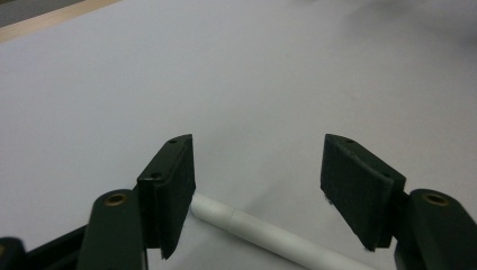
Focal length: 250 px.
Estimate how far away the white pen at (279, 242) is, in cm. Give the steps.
Real size ~ 1.3 cm
Opposite edges: (275, 253), (285, 230)
Apparent size = sqrt((285 - 275)**2 + (253 - 230)**2) = 25 px
Depth = focal length * real size / apparent size = 250 * 1.3 / 25 = 13.0 cm
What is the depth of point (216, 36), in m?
0.268
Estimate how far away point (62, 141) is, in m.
0.184
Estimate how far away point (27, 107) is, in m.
0.207
